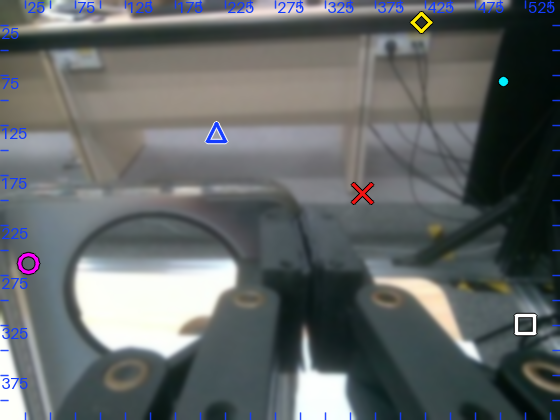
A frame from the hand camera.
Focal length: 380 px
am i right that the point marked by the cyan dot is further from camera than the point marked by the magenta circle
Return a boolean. True
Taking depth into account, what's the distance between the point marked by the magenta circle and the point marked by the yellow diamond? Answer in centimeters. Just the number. 100.9
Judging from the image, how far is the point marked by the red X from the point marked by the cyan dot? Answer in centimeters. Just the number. 73.4
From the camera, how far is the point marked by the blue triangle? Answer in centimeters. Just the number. 231.3
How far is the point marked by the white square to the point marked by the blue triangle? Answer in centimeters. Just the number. 181.6
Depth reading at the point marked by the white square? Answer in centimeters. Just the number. 107.9
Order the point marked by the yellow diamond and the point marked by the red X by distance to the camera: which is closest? point marked by the yellow diamond
